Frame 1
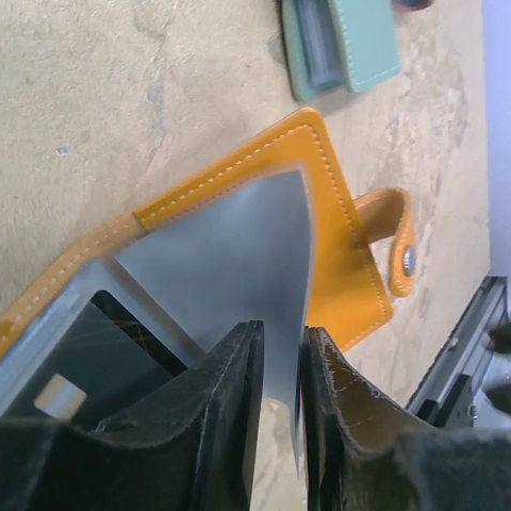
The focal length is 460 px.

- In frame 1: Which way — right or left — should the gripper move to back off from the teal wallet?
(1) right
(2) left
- 2
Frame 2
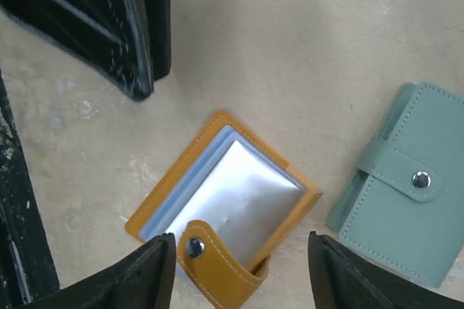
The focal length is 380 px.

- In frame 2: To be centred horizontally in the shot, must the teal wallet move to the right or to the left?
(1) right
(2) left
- 2
